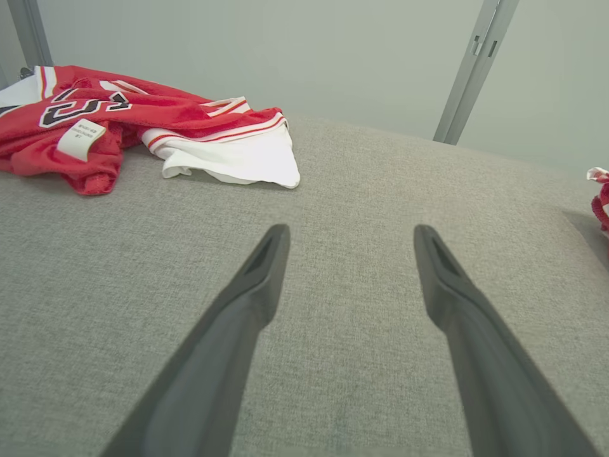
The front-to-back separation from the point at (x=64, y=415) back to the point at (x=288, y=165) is 14cm.
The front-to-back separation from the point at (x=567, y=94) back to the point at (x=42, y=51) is 10cm.
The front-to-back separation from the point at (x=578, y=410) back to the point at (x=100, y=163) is 9cm.
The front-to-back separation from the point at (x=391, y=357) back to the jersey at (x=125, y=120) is 9cm.
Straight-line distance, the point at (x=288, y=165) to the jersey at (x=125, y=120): 14cm.
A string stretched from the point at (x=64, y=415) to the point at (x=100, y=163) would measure 17cm.
